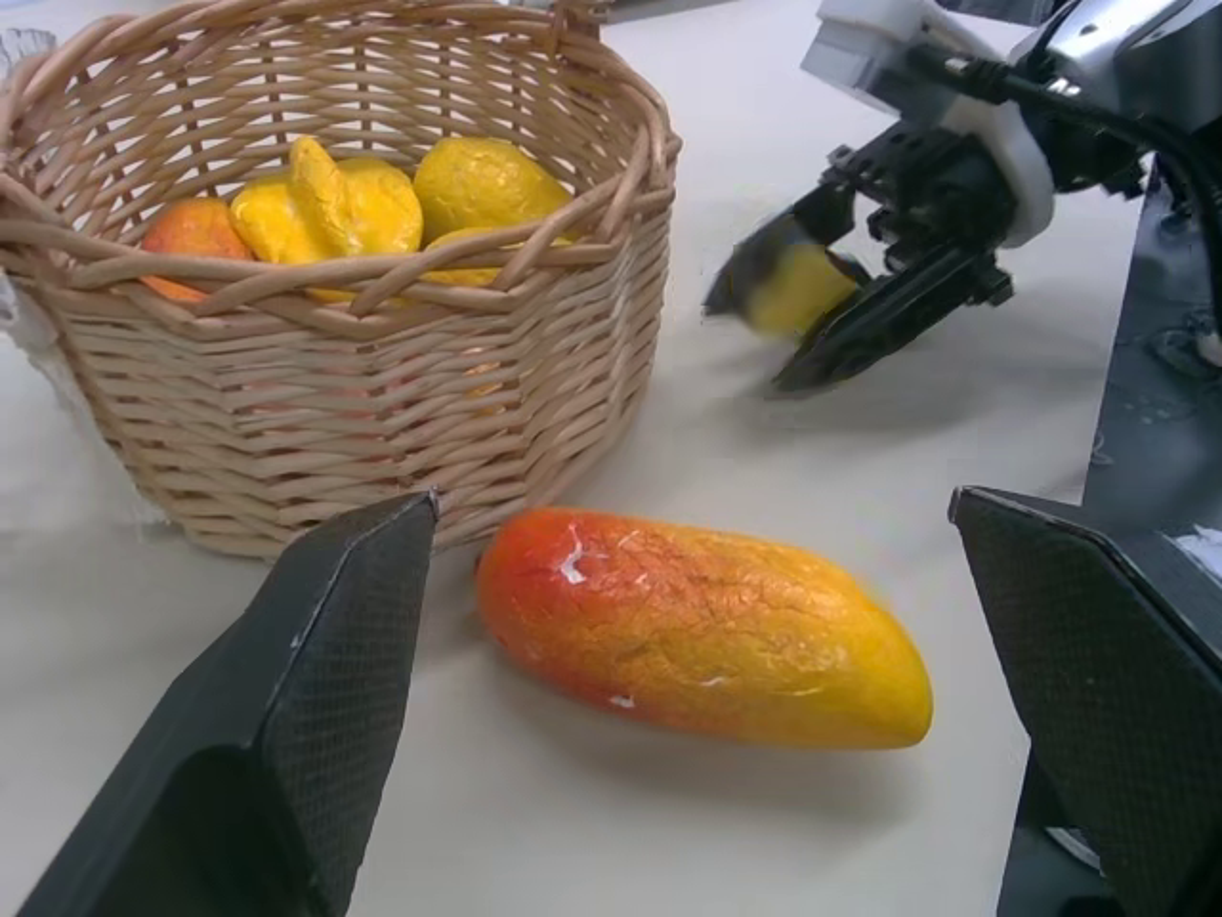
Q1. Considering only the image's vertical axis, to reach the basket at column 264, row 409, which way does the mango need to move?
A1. up

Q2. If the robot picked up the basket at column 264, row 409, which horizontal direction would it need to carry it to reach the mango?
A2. right

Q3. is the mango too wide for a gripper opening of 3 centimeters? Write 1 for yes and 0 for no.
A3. 1

